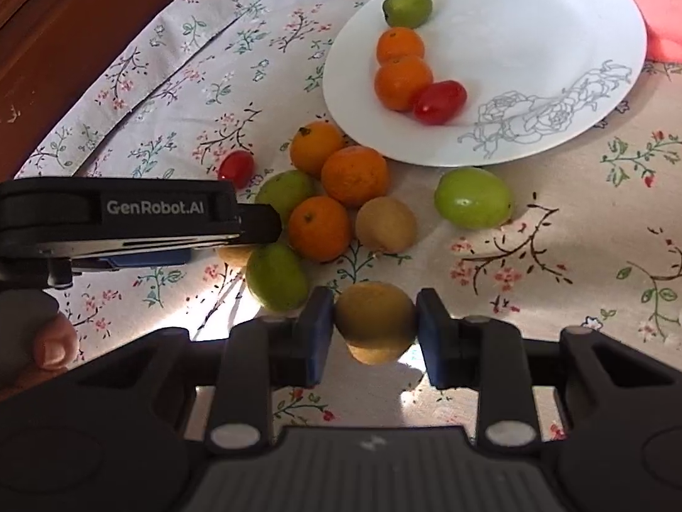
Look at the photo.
[INFO] the red tomato @ column 442, row 99 width estimate: 0.8 inches
[INFO] the red tomato @ column 442, row 99 camera range: 9.6 inches
